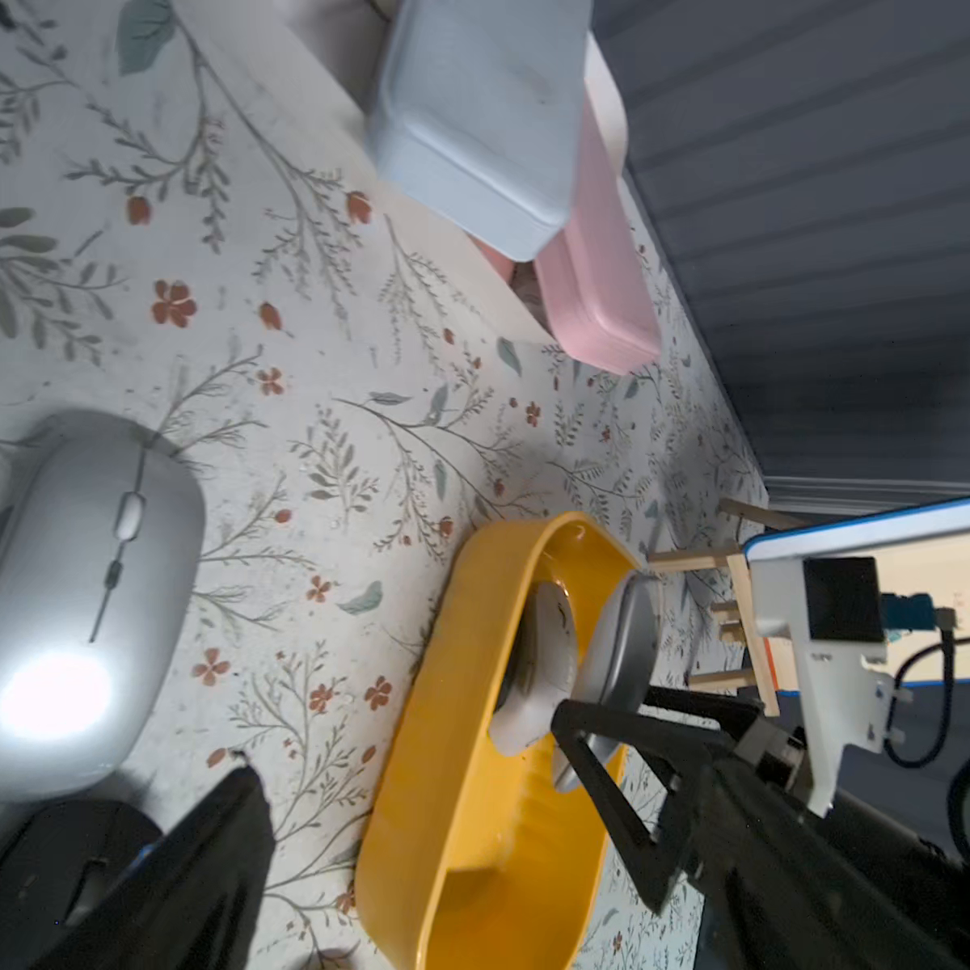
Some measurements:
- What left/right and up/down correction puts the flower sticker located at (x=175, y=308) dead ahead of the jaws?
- 114 mm left and 51 mm up
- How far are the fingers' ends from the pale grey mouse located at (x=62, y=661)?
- around 146 mm
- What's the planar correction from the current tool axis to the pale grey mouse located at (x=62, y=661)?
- 127 mm left and 32 mm down
